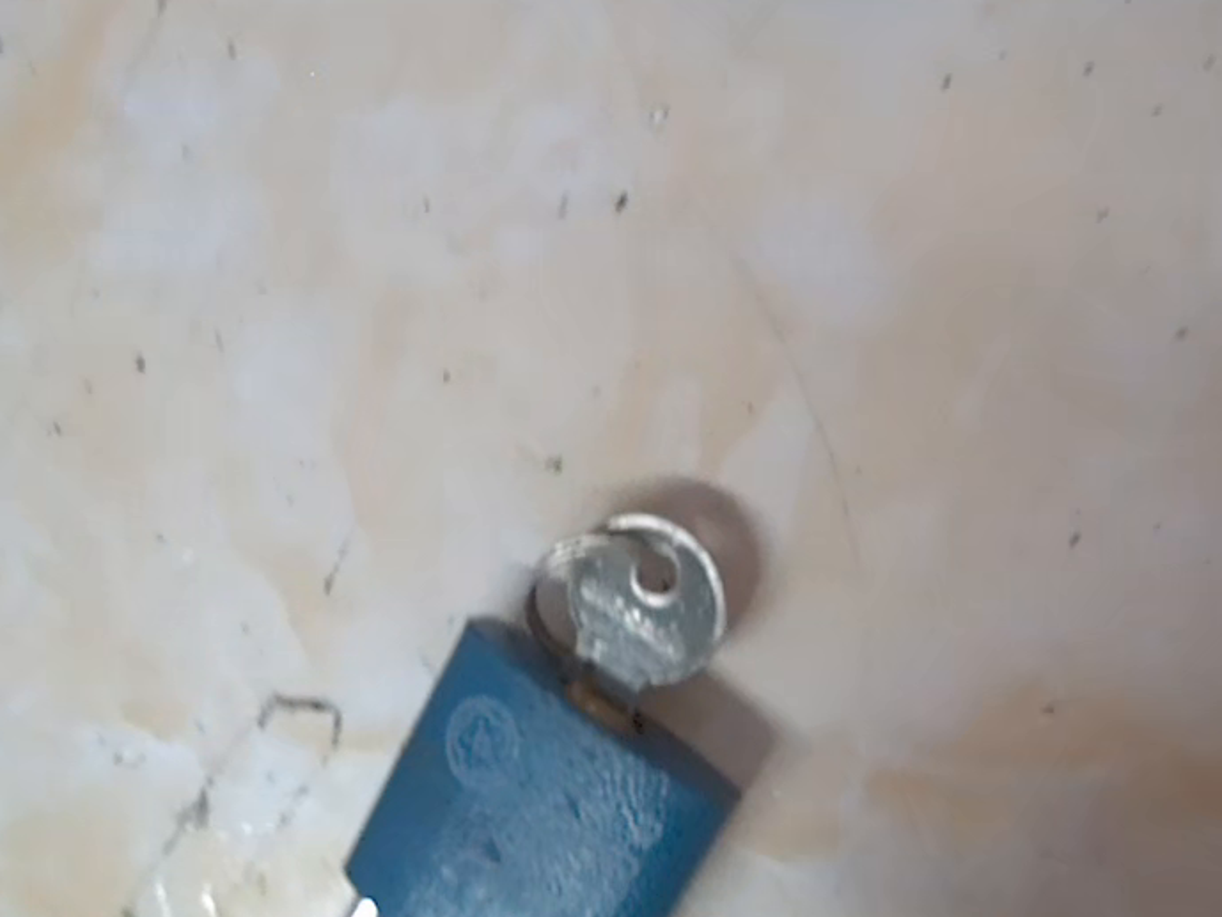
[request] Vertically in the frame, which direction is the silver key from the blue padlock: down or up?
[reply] up
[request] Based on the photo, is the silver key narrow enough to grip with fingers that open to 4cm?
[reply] yep
